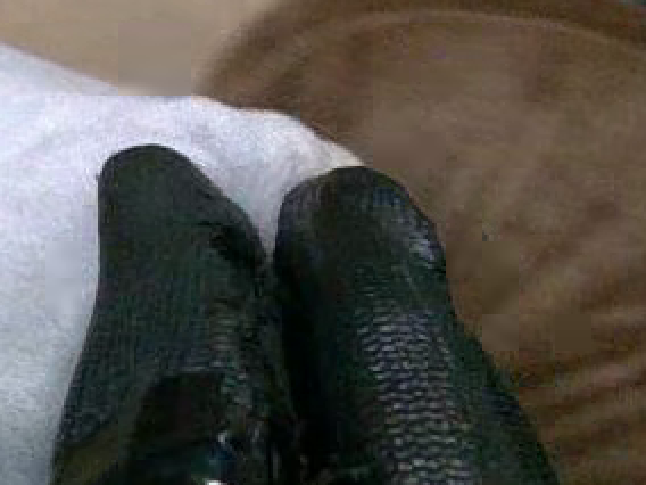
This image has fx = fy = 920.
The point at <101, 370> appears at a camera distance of 2.5 in.
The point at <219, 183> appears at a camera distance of 3.7 in.
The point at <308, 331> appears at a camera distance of 2.8 in.
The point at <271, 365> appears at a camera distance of 2.6 in.
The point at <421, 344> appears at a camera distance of 2.6 in.
